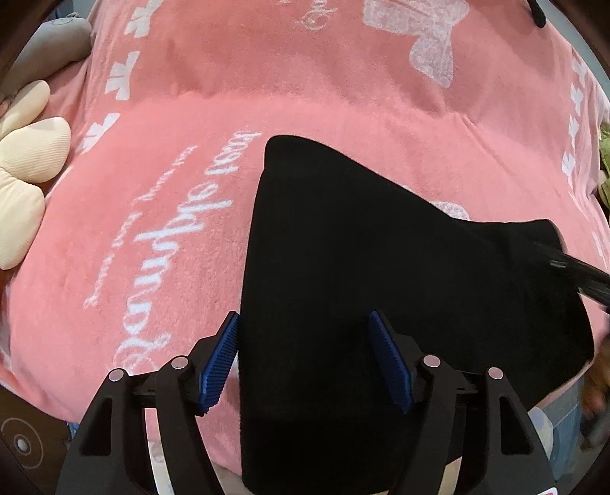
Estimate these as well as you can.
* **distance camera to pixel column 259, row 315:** 11.9 cm
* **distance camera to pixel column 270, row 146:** 17.9 cm
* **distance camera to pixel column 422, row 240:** 16.1 cm
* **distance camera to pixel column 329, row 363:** 11.2 cm
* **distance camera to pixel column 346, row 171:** 17.2 cm
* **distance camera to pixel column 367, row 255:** 14.7 cm
